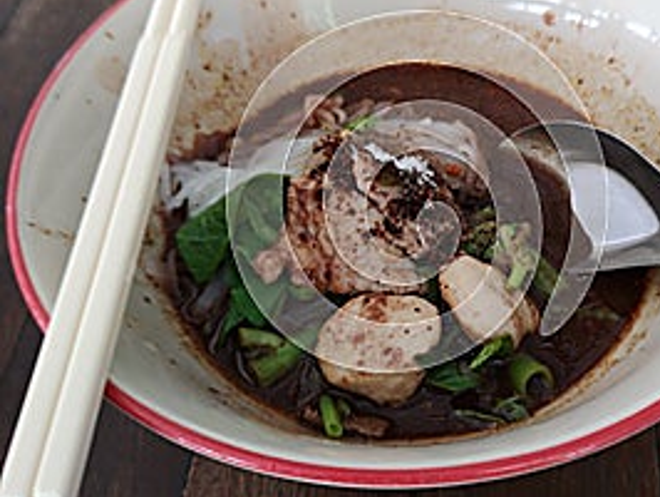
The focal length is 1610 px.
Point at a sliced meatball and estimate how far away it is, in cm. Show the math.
Location: (378, 346)
Edges: (323, 373), (437, 314)
Span in pixels = √((437 − 323)² + (373 − 314)²) = 128 px
Physical span ≈ 2.5 cm
Distance = focal length × physical span / span in pixels = 1610 × 2.5 / 128 = 31.4 cm
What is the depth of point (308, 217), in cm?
33.1
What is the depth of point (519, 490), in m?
0.320
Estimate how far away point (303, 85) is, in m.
0.373
